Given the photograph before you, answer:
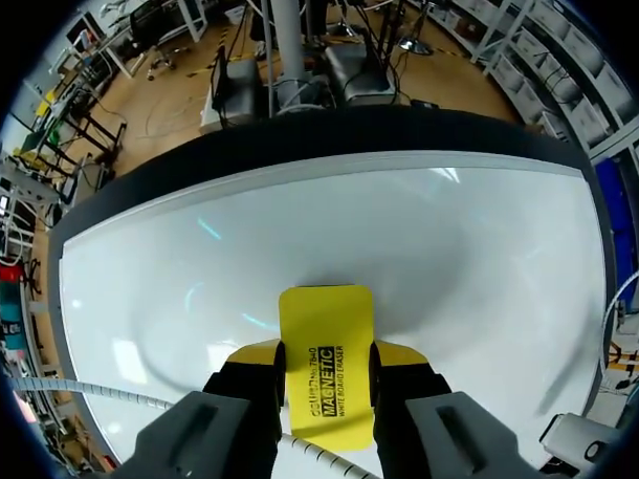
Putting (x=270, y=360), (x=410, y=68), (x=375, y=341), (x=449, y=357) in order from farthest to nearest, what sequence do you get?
1. (x=410, y=68)
2. (x=449, y=357)
3. (x=375, y=341)
4. (x=270, y=360)

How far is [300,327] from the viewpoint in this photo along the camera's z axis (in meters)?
0.100

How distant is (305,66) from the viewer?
73.0cm

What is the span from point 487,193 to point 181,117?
1.639 m

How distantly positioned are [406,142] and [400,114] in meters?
0.034

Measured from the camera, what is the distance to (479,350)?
0.121 m

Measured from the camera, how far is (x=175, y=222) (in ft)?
0.487

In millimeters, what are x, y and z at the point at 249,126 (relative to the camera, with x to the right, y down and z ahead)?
(-61, -99, 168)

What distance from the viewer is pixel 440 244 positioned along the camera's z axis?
0.139 m

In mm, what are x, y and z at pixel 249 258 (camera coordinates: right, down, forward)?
(-46, 12, 141)

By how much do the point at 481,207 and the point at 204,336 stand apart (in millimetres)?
234

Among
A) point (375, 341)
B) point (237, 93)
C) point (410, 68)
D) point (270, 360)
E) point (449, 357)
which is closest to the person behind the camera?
point (270, 360)

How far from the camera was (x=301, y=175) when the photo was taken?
15.1cm

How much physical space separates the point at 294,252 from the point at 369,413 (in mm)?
106

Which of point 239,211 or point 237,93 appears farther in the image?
point 237,93

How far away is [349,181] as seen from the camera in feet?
0.489

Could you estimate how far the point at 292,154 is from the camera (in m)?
0.158

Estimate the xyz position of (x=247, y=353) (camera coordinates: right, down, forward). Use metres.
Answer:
(-0.031, 0.049, 0.082)

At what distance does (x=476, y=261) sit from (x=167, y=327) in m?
0.242

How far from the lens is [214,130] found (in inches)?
28.65

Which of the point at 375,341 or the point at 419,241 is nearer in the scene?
the point at 375,341

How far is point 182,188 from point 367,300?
0.166 meters

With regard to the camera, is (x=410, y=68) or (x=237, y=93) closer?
(x=237, y=93)
